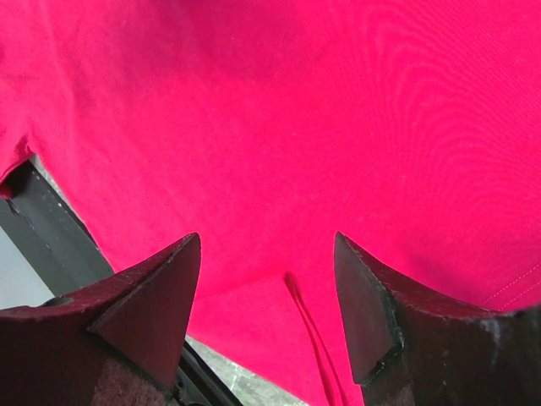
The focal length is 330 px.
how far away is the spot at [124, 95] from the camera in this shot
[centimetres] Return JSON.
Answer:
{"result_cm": 30.7}
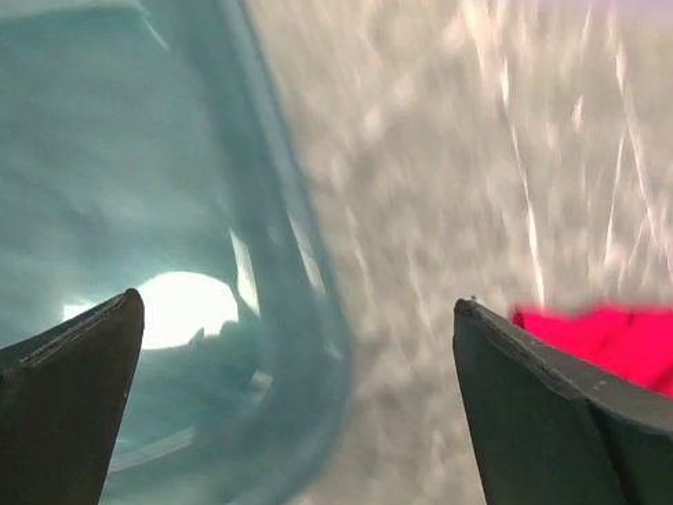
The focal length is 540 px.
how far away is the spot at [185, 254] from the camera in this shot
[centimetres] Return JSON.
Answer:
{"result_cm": 33.4}
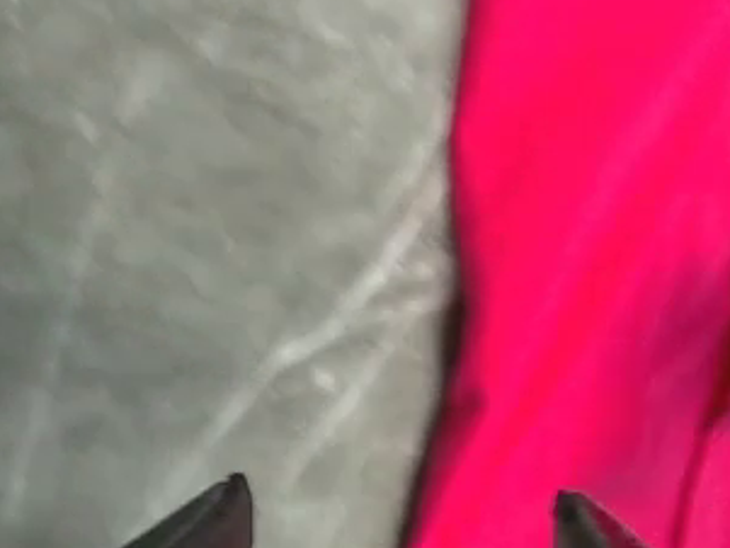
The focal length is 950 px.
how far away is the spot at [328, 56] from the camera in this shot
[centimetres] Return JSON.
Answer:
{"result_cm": 21.4}
